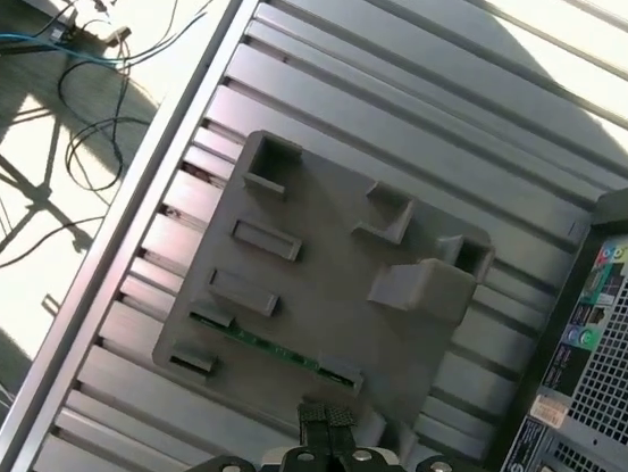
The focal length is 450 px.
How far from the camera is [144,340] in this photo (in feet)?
1.174

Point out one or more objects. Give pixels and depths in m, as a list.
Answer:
- grey holder plate [332,268]: 0.364 m
- open computer case [605,348]: 0.314 m
- slotted metal table [411,99]: 0.386 m

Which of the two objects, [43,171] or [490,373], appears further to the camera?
[43,171]

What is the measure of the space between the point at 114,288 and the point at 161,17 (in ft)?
3.624

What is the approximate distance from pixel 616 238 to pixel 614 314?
0.068 m

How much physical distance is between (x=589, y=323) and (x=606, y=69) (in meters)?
0.223

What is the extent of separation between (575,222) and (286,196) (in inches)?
9.66

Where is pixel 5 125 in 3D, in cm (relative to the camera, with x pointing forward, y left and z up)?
(116.1, 81.9, 29.3)

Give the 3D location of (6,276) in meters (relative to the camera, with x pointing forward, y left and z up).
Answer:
(1.143, 0.812, -0.107)

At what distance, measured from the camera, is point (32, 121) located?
1.170 metres

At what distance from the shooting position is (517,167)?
0.389 m

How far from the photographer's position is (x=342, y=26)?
386mm

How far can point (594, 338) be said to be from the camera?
0.328 meters

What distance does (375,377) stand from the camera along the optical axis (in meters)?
0.361

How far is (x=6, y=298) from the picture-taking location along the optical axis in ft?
3.740

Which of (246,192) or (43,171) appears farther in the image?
(43,171)

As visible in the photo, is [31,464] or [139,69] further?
[139,69]

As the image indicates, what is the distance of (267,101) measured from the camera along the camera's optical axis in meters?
0.381
